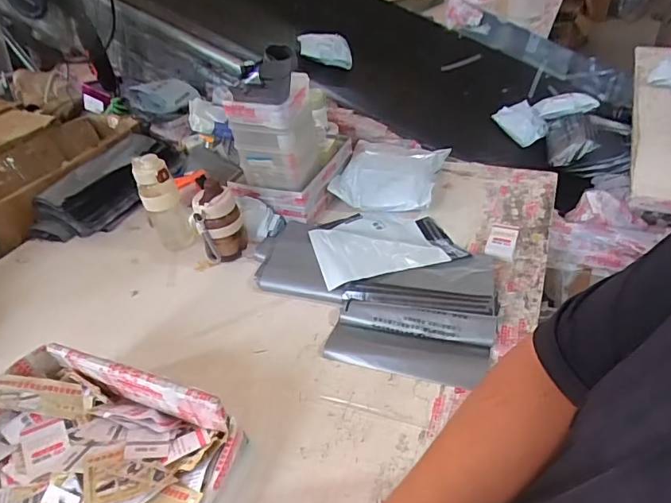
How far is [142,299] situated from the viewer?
3.137ft

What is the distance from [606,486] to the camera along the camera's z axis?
0.248 meters

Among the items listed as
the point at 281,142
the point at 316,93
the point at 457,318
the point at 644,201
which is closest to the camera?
the point at 457,318

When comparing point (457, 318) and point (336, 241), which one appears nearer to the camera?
point (457, 318)

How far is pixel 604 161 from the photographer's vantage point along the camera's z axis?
5.253ft

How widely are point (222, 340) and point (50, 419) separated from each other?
0.920ft

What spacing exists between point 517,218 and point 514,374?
2.372 feet

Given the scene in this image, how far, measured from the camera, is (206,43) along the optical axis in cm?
140.1

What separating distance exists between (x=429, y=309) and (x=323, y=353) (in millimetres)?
200

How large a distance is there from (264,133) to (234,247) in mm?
253

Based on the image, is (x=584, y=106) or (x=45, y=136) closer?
(x=45, y=136)

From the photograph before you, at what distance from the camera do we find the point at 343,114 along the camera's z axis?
4.415 ft

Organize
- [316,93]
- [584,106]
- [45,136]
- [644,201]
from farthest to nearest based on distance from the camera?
[584,106], [45,136], [316,93], [644,201]

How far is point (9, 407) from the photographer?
0.668 m

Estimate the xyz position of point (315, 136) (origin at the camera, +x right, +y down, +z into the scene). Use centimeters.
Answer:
(-4.8, -27.0, 110.9)

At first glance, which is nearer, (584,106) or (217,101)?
(217,101)

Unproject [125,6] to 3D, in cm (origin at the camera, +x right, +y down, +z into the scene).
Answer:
(-62.5, -72.8, 140.6)

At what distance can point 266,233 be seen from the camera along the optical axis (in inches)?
42.11

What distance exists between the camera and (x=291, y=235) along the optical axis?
1045 millimetres

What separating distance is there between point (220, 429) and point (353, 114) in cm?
97.1

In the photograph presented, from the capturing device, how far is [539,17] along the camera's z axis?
7.890 feet

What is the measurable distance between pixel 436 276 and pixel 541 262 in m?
0.231

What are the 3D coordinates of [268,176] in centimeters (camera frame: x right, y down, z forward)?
(-14.7, -16.6, 103.6)
